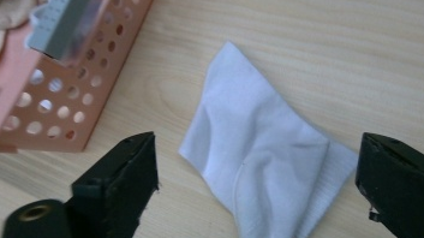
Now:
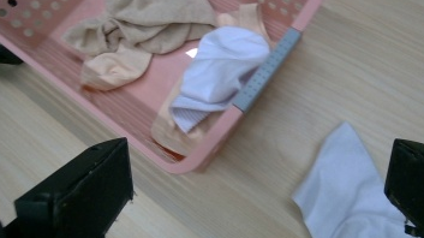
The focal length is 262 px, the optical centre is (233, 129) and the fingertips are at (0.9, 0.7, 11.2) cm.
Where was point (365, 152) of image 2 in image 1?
[255, 69]
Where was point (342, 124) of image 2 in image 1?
[224, 45]
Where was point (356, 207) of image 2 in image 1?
[256, 142]
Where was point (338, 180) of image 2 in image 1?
[229, 115]
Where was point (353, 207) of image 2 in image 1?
[253, 143]
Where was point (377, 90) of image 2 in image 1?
out of view
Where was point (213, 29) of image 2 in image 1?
out of view
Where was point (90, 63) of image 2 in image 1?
out of view
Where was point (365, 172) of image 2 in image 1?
[260, 94]
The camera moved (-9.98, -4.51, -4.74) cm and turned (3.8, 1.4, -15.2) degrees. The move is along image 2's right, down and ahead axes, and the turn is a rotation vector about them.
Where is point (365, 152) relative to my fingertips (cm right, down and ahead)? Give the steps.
Same point in image 1: (255, 69)
Lens distortion: small
With the camera's turn undone = (255, 69) rotated by (-3.8, -1.4, 15.2) degrees = (261, 94)
Shift in x = 261 - 365 = -104 px
Pixels from centre = 261 - 233 = 28 px
Depth = (focal length * move right - pixels from centre * move ahead) / shift = (262 * (-9.98) - 28 * (-4.74)) / (-104) = (-2614.76 - (-132.72)) / (-104) = -2482.04 / (-104) = 23.9 cm
Right of the camera = (x - centre x) * depth / focal length = (365 - 233) * 23.9 / 262 = 12.0 cm
Down from the camera = (y - centre y) * depth / focal length = (152 - 129) * 23.9 / 262 = 2.1 cm
From the fingertips = (right, down, depth) - fingertips = (12.0, 2.1, 23.9) - (0.9, 0.7, 11.2) = (11.1, 1.4, 12.7) cm
Between the fingers? no
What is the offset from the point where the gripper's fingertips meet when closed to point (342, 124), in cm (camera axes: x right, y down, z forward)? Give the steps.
Same point in image 1: (224, 45)
Lens distortion: small
With the camera's turn undone = (224, 45) rotated by (-3.8, -1.4, 15.2) degrees = (238, 63)
Shift in x = 238 - 342 = -104 px
Pixels from centre = 238 - 233 = 5 px
Depth = (focal length * move right - pixels from centre * move ahead) / shift = (262 * (-9.98) - 5 * (-4.74)) / (-104) = (-2614.76 - (-23.7)) / (-104) = -2591.06 / (-104) = 24.9 cm
Right of the camera = (x - centre x) * depth / focal length = (342 - 233) * 24.9 / 262 = 10.4 cm
Down from the camera = (y - centre y) * depth / focal length = (124 - 129) * 24.9 / 262 = -0.5 cm
From the fingertips = (right, down, depth) - fingertips = (10.4, -0.5, 24.9) - (0.9, 0.7, 11.2) = (9.5, -1.2, 13.7) cm
Between the fingers? no
